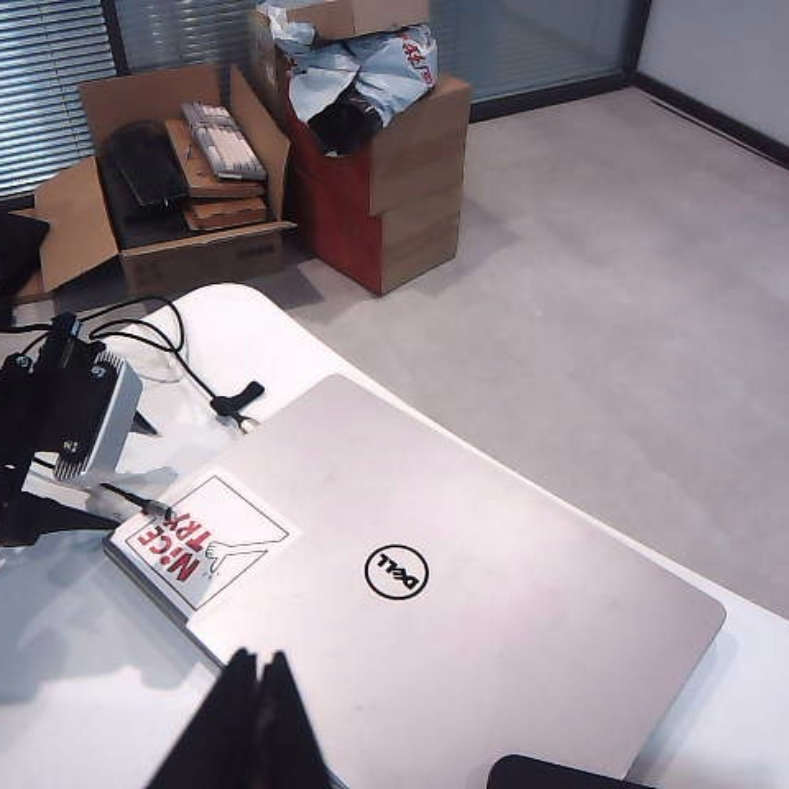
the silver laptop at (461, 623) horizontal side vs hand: right
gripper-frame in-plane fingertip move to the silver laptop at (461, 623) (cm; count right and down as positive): 7.9, 26.4
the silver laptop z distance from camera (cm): 44.0
